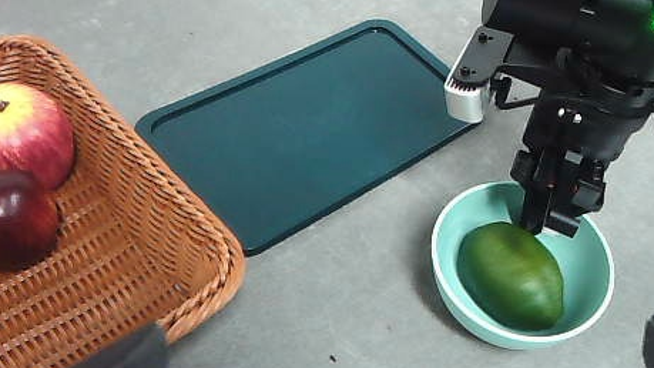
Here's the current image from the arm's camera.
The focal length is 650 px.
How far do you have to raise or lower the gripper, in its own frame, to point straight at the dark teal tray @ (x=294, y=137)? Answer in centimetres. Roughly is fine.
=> Move 8 centimetres down.
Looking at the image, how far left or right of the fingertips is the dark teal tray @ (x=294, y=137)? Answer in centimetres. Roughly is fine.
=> Best guess: 10 centimetres left.
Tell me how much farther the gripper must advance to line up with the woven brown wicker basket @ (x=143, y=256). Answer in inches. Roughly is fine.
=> 11 inches along the approach axis.
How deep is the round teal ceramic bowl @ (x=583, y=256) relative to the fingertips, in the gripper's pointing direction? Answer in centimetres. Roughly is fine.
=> Still 30 centimetres.
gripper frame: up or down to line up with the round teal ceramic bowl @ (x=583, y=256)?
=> The gripper should go down.
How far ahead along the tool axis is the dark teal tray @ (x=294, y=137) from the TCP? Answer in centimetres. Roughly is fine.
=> Around 41 centimetres to go.
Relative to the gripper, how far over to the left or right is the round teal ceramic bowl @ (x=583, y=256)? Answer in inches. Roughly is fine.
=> About 5 inches right.
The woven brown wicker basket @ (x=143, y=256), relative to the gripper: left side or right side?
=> Left for the woven brown wicker basket @ (x=143, y=256).
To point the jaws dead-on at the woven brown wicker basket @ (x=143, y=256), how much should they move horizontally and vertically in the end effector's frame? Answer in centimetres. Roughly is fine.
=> You'd move 18 centimetres left and 13 centimetres down.
